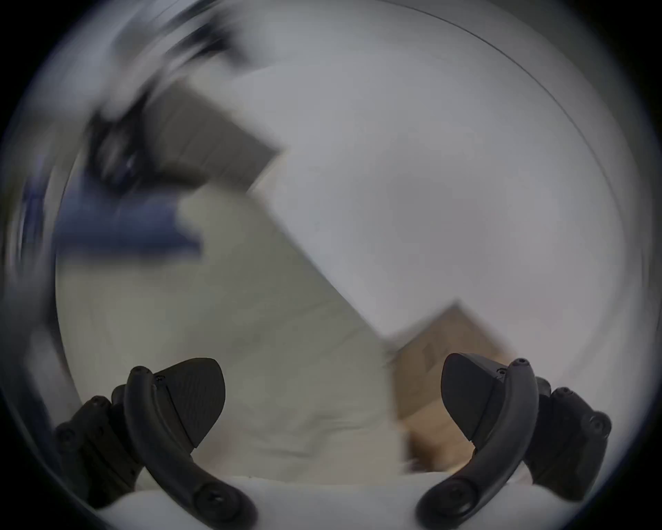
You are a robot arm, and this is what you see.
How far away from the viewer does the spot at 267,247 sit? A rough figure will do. In camera coordinates, the spot at 267,247 has a depth of 101 centimetres.
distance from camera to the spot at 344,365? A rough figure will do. The range from the camera to the spot at 344,365 is 62 centimetres.
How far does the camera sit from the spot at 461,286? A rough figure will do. The spot at 461,286 lies at roughly 98 centimetres from the camera.
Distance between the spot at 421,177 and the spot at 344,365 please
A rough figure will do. From the spot at 421,177 to the spot at 344,365 it is 103 centimetres.
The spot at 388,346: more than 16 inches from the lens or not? Yes.
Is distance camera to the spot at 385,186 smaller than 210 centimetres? Yes.
